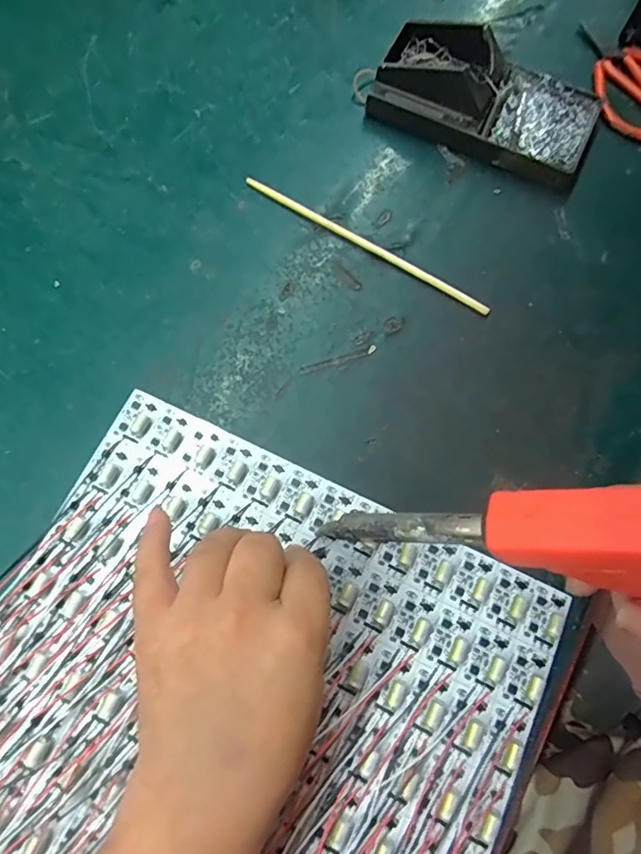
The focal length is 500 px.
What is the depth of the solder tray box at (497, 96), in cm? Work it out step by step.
Opposite edges: (385, 54), (593, 137)
Real size ≈ 16.1 cm
Size in pixels = √((593 − 385)² + (137 − 54)²) = 224 px
Depth = focal length × real size / size in pixels = 500 × 16.1 / 224 = 35.9 cm
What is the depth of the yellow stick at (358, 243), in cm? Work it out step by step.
Opposite edges: (246, 179), (490, 313)
Real size ≈ 19.3 cm
Size in pixels = √((490 − 246)² + (313 − 179)²) = 278 px
Depth = focal length × real size / size in pixels = 500 × 19.3 / 278 = 34.7 cm
